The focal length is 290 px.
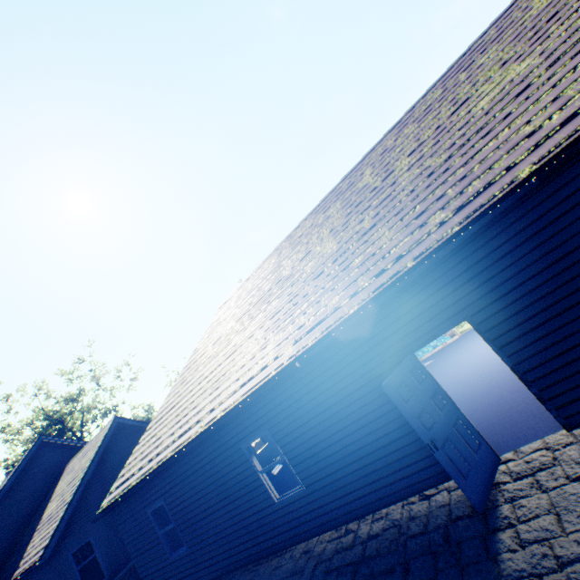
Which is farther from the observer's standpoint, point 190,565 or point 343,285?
point 190,565

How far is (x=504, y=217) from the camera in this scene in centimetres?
470

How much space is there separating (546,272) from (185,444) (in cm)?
900

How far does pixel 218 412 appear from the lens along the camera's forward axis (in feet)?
24.8

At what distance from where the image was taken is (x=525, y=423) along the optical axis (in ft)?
17.5

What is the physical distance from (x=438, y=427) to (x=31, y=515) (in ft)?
96.1

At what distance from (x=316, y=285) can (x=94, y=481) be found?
58.7 feet

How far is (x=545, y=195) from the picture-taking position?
445 centimetres

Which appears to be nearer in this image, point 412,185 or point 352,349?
point 352,349

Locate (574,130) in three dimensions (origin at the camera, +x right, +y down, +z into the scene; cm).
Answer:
(406, -227, 414)

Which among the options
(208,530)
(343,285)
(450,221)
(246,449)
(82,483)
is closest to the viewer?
(450,221)

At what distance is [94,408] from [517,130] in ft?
166

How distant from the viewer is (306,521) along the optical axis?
6.77 metres

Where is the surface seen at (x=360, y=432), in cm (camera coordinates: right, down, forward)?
(146, 297, 604)

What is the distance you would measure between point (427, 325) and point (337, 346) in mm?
1799

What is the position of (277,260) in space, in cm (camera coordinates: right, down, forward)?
(-47, -114, 1124)

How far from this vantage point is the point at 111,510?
9.72 metres

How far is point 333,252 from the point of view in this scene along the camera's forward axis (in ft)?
25.9

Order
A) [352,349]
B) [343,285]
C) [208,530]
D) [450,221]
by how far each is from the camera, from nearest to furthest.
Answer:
[450,221]
[352,349]
[343,285]
[208,530]

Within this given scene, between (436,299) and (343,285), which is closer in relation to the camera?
(436,299)

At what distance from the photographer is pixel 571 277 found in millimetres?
4383

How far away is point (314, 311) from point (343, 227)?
291cm

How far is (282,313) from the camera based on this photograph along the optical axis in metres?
8.12
